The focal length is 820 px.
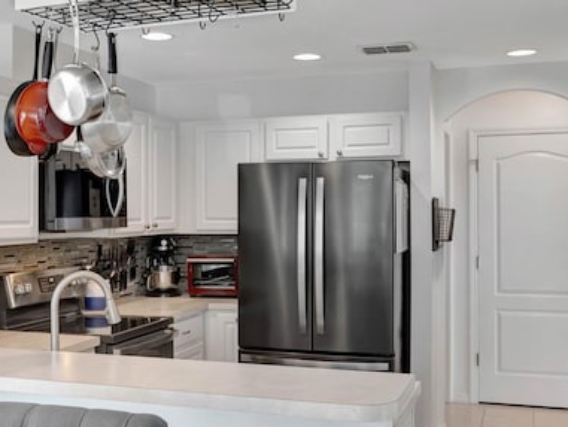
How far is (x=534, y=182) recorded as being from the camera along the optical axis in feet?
21.0

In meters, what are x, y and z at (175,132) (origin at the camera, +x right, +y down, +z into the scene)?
(-0.74, -0.56, 5.60)

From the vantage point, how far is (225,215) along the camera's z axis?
5601 millimetres

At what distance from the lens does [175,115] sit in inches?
232

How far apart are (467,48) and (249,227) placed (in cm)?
158

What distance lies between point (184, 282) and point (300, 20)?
2.63 metres

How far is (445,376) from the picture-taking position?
238 inches

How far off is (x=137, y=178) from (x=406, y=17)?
197 cm

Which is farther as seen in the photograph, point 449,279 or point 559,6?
point 449,279

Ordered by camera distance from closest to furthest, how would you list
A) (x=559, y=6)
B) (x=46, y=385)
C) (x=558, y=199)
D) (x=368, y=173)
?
(x=46, y=385) < (x=559, y=6) < (x=368, y=173) < (x=558, y=199)

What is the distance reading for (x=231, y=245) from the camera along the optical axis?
234 inches

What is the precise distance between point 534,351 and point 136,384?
16.0 ft

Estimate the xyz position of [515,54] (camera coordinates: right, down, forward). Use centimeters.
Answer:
(134, -92, 497)

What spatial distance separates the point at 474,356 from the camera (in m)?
6.53

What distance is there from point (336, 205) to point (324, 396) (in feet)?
8.73

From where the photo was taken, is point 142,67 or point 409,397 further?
point 142,67

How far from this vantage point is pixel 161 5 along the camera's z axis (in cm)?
218

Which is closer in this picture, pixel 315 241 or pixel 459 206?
pixel 315 241

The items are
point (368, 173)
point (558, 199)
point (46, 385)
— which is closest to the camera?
point (46, 385)

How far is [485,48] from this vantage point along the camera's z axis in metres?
4.76

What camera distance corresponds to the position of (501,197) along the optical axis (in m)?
6.48

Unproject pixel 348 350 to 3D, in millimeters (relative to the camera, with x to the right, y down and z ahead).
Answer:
(354, 760, 4631)

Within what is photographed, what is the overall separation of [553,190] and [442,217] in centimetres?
129
